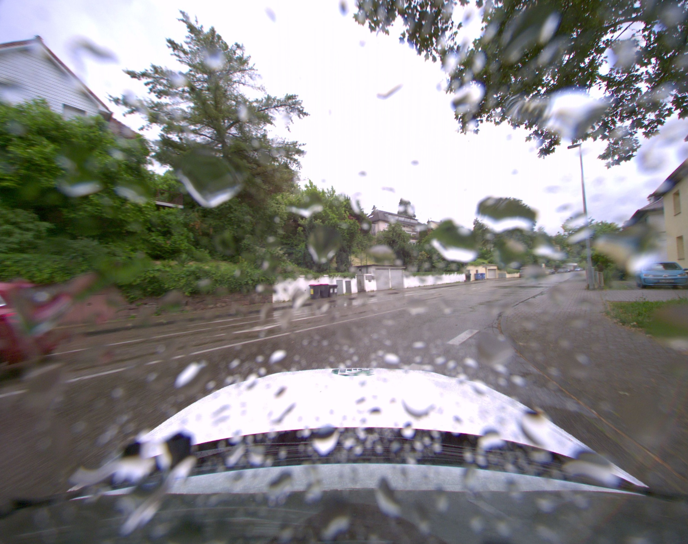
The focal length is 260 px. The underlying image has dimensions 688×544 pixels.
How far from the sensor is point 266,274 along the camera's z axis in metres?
15.9

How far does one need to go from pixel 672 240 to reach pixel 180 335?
3218cm

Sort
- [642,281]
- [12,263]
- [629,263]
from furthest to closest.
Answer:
[629,263], [642,281], [12,263]

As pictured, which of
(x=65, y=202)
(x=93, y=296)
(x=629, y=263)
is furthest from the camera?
(x=629, y=263)

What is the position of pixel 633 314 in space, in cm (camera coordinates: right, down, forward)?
(705, 106, 637)

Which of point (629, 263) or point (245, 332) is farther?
point (629, 263)

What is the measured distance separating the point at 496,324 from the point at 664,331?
2.88 metres

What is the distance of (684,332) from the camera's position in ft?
15.1

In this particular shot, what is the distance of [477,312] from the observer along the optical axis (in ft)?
29.6

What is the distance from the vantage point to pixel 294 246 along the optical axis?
26148 millimetres

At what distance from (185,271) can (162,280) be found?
106cm

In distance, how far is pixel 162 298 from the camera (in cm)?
1209

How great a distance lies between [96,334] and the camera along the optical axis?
28.9 feet

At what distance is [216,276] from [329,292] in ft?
26.8

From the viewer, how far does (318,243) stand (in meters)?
20.2

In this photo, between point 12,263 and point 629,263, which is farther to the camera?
point 629,263

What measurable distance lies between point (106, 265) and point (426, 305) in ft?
44.1

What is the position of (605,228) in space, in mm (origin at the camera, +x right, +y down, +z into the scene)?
(27507, -4426, 27574)

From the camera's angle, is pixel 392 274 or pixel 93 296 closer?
pixel 93 296

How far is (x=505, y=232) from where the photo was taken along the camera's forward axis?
72.4m

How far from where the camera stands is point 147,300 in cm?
1164

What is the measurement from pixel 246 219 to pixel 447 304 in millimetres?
15286

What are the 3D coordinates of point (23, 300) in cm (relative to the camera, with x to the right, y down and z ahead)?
(-543, 49, 430)
